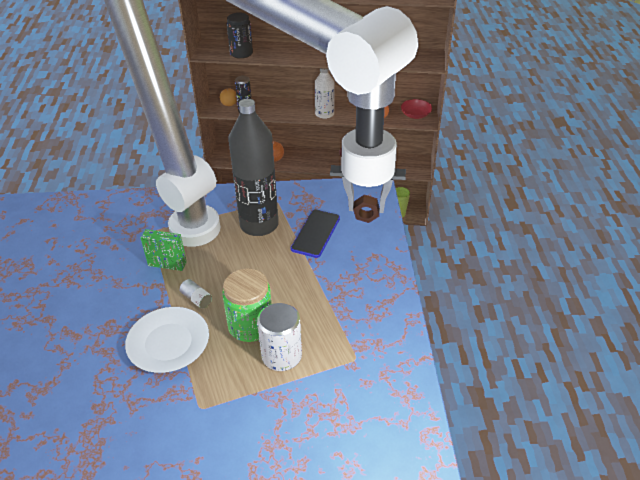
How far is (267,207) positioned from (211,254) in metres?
0.157

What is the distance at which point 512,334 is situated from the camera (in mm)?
2210

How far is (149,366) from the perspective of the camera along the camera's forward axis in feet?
3.897

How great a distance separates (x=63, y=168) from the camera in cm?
291.7

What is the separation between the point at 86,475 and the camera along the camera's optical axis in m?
1.051

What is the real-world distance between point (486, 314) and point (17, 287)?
1519mm

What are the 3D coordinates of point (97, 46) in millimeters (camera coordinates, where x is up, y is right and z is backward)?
(1101, -1266, -3750)

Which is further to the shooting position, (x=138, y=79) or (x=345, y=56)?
(x=138, y=79)

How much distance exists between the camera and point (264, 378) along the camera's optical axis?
118.1cm

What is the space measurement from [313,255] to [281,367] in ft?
0.977

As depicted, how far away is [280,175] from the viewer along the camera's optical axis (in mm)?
2725

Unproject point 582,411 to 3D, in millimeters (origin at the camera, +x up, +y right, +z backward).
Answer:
(-519, 794, -1994)

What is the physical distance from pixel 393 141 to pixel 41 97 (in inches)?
113.76

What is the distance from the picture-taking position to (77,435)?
3.620ft

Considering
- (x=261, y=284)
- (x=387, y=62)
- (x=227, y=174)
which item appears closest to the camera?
(x=387, y=62)

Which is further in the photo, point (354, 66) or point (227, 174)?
point (227, 174)

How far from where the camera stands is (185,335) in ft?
4.097
